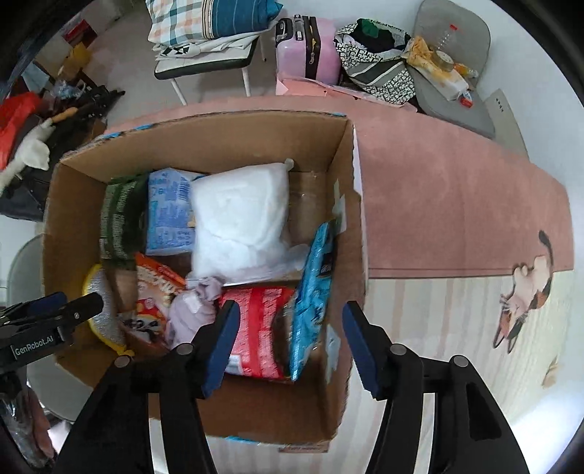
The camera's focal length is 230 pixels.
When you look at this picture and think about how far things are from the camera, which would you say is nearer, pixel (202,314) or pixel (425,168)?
pixel (202,314)
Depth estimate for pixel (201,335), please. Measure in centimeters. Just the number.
8.4
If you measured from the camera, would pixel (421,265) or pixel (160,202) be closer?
pixel (160,202)
